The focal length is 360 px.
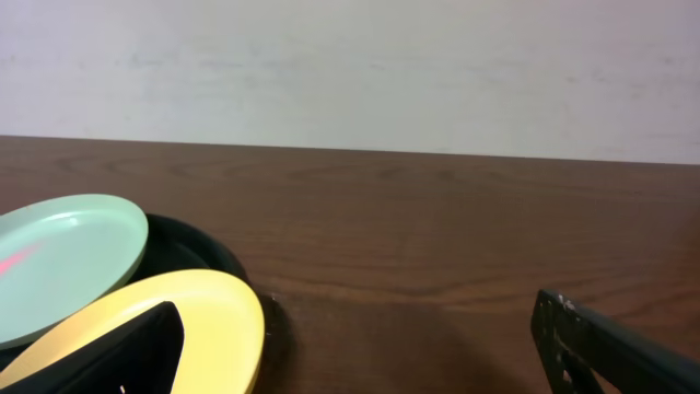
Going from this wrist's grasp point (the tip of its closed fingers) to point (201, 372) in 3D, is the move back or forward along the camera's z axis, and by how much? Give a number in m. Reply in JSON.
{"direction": "forward", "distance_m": 0.144}

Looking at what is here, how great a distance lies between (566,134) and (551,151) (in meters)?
0.034

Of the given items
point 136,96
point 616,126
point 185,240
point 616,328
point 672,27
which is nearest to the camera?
point 616,328

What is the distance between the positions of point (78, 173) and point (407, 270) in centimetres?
51.4

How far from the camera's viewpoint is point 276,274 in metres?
0.349

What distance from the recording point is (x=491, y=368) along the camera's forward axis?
0.861ft

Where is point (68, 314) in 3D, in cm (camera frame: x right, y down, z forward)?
(-22.9, 9.8, 28.9)

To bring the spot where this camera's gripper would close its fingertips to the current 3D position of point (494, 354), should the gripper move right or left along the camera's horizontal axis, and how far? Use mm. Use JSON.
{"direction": "right", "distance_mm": 115}

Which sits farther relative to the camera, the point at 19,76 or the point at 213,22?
the point at 19,76

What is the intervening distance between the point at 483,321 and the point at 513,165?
1.107 feet

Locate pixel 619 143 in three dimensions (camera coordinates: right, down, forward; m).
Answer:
(0.434, -0.082, 0.559)

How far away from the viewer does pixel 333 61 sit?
1.775 ft

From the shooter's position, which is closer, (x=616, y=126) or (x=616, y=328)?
(x=616, y=328)

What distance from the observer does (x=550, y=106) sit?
54.1cm

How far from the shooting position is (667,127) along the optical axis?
0.539 m

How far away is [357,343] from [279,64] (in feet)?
1.429

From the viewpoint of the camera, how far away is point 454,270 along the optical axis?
1.157 ft

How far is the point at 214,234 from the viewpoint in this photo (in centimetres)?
40.4

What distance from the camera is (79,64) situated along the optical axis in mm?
588

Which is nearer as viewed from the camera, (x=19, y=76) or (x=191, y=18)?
(x=191, y=18)

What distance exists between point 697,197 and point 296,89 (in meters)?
0.589

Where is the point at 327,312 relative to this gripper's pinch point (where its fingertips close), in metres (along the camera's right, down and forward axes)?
(-0.016, 0.066, 0.212)

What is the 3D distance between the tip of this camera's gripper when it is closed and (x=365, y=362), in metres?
0.194

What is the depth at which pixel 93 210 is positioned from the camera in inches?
15.43

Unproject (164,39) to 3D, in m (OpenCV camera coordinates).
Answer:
(-0.286, -0.244, 0.552)

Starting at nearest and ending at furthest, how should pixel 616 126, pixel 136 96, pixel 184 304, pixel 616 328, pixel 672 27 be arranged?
pixel 616 328 < pixel 184 304 < pixel 672 27 < pixel 616 126 < pixel 136 96
